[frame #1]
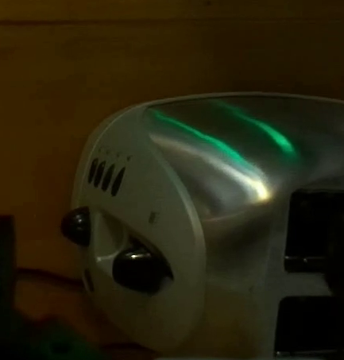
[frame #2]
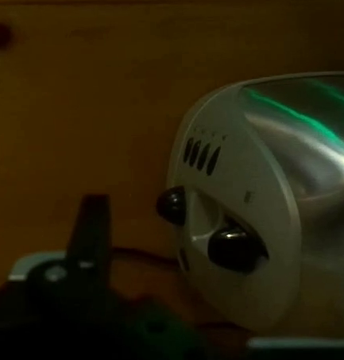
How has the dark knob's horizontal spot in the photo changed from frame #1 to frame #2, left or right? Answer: right
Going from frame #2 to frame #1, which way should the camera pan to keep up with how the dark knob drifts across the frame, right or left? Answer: left
